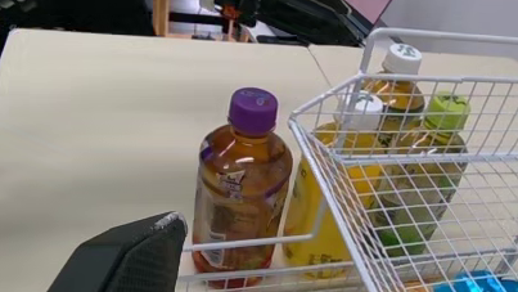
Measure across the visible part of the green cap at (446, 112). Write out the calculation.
Physical span ≈ 2.6 cm
Edges: (428, 106), (465, 119)
Span in pixels = sqrt((465 - 428)^2 + (119 - 106)^2) = 39 px
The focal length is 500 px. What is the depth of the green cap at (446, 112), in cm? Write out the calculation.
Distance from the camera = focal length * physical span / span in pixels = 500 * 2.6 / 39 = 33.3 cm
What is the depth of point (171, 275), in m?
0.09
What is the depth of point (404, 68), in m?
0.39
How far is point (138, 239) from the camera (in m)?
0.08
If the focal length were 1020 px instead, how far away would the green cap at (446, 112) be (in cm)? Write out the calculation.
Distance from the camera = focal length * physical span / span in pixels = 1020 * 2.6 / 39 = 68.0 cm
